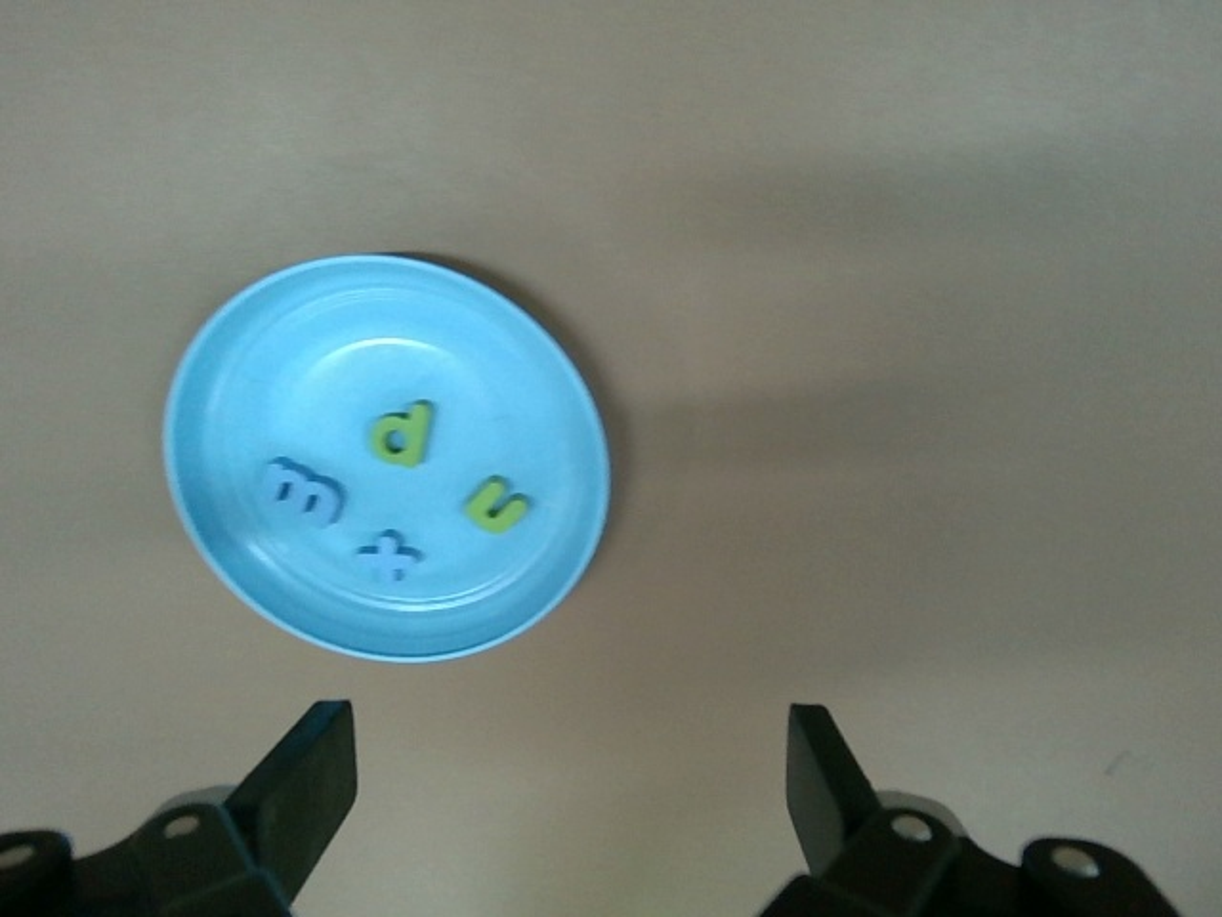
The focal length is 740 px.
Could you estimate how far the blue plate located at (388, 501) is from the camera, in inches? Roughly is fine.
14 in

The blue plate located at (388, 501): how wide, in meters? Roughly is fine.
0.20 m

